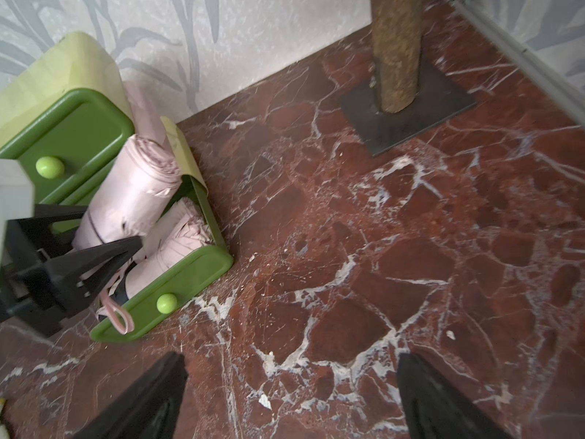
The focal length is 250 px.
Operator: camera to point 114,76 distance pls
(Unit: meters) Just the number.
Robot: 0.336
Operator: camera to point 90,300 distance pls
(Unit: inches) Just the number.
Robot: 9.4
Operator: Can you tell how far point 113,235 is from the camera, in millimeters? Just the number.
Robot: 239
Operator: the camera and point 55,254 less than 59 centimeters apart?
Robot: Yes
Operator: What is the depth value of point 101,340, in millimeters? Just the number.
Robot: 319
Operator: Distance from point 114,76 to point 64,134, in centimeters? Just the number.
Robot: 11.4
